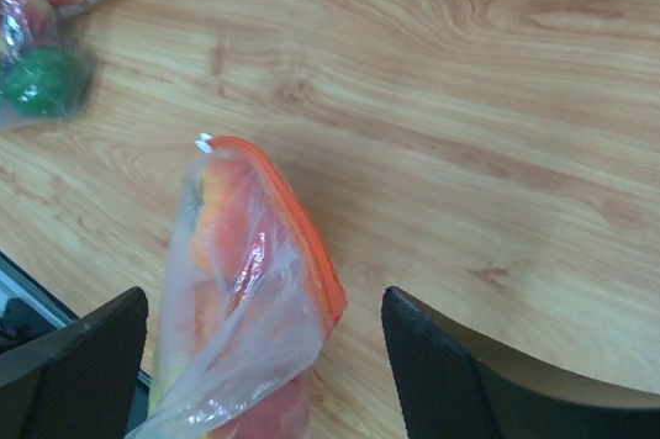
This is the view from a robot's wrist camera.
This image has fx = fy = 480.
Straight-line range from the fingertips to the bag at pixel (4, 65): 43 cm.
